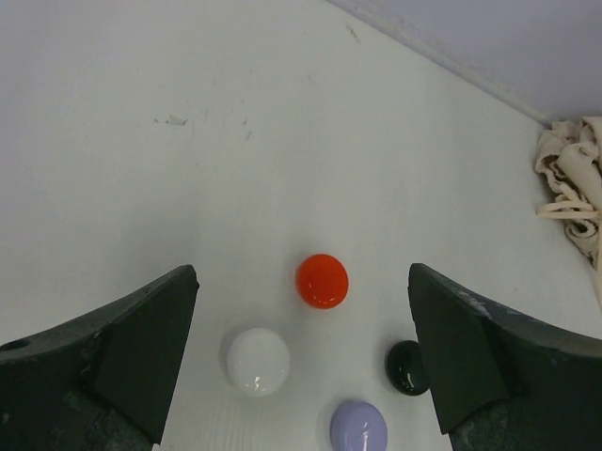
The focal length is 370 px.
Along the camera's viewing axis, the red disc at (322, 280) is 12.6 in out.
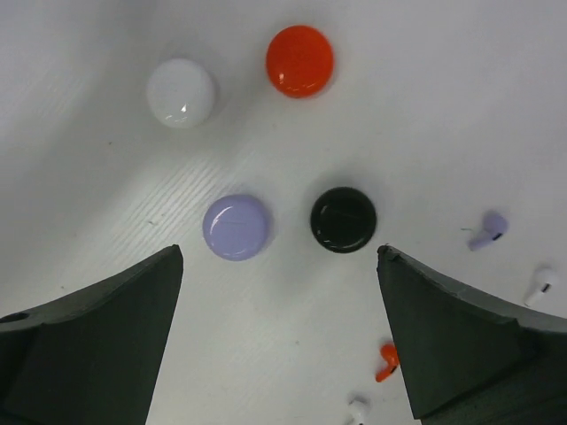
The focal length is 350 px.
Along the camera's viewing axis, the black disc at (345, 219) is 9.7 in out.
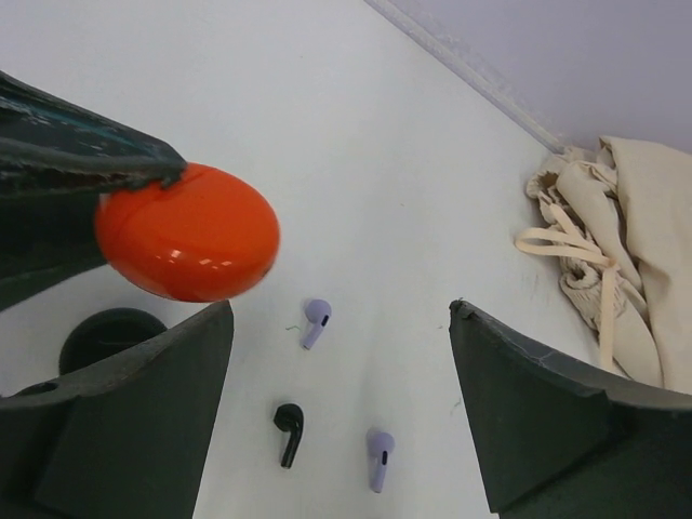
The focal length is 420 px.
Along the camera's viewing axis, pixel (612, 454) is 2.4 in out.
